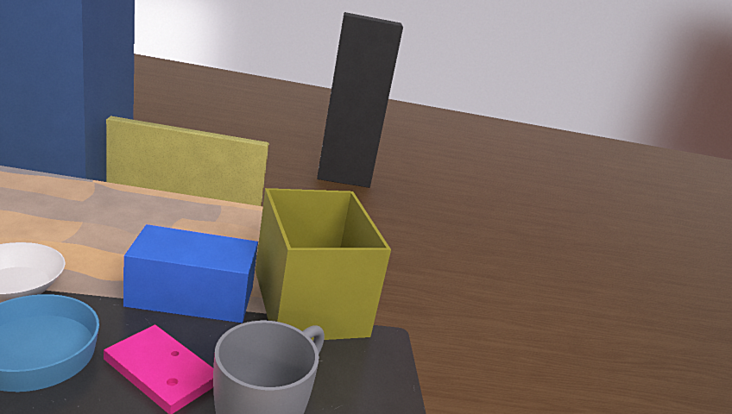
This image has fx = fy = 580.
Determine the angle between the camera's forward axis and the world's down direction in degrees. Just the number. 65
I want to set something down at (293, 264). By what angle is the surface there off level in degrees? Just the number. 90
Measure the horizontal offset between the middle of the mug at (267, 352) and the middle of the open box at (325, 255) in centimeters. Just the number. 18.5
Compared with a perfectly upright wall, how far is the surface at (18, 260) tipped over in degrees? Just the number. 39
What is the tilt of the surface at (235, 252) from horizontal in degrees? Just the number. 0
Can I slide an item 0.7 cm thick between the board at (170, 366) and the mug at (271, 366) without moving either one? yes
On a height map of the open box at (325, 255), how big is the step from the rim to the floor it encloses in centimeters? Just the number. 11.0
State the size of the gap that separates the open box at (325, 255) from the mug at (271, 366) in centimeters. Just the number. 4.2
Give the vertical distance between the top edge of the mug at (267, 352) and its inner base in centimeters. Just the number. 6.9
